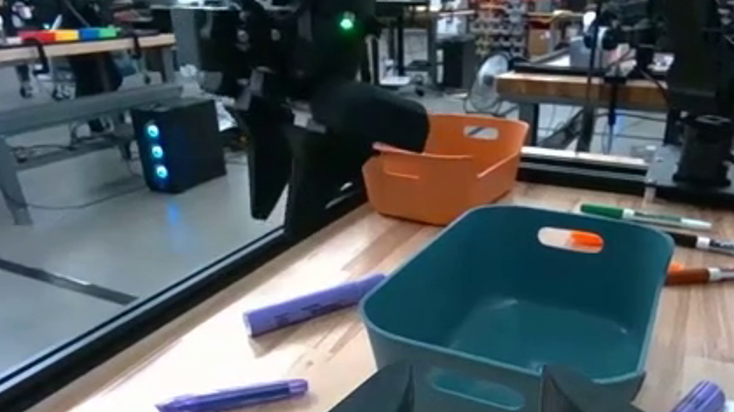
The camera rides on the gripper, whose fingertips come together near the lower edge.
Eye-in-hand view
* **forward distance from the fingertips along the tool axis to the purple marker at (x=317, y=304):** 31.1cm
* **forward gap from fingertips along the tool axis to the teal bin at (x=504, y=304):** 31.6cm
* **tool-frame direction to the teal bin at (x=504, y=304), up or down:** down
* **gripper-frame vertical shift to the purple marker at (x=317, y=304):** down: 10.2cm
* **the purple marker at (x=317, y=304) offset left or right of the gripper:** left: 10.2cm
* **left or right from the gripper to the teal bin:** right
